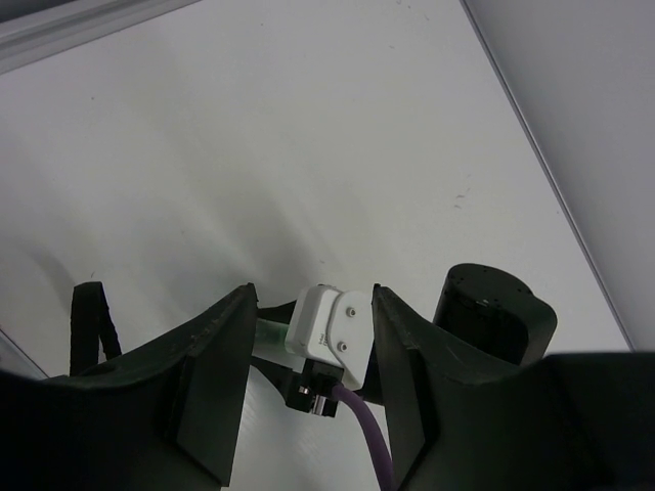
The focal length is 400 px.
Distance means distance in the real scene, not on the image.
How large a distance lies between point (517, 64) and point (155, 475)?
775mm

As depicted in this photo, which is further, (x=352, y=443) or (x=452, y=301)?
(x=352, y=443)

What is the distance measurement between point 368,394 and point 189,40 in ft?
1.168

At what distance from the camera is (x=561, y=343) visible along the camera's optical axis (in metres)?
0.642

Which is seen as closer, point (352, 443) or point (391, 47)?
point (352, 443)

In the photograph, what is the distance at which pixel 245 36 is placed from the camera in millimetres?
411

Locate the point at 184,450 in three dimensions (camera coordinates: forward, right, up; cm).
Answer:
(8.0, -2.9, -4.1)

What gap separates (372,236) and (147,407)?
1.349 feet

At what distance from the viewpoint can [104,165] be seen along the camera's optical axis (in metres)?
0.330

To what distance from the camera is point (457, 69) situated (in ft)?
1.932

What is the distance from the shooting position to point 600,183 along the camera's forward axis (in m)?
0.705

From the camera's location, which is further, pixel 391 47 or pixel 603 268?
pixel 603 268

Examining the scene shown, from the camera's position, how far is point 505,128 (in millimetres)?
634

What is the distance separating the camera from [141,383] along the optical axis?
6.4cm

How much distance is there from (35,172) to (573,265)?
76.0 centimetres

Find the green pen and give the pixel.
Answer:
[270,332]

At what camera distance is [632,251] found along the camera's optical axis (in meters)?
0.741

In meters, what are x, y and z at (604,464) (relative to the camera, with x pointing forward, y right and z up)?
(0.032, 0.022, -0.018)
